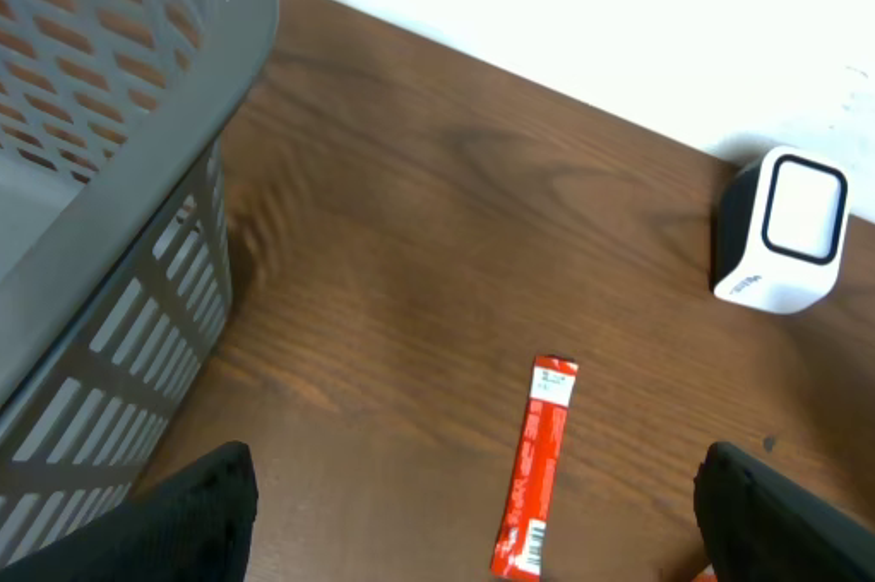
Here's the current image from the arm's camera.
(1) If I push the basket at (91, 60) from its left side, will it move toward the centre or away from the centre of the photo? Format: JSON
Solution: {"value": "toward the centre"}
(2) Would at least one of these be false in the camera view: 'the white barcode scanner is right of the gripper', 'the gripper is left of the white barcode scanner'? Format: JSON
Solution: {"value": "no"}
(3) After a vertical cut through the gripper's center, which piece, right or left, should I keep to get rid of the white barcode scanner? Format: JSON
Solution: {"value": "left"}
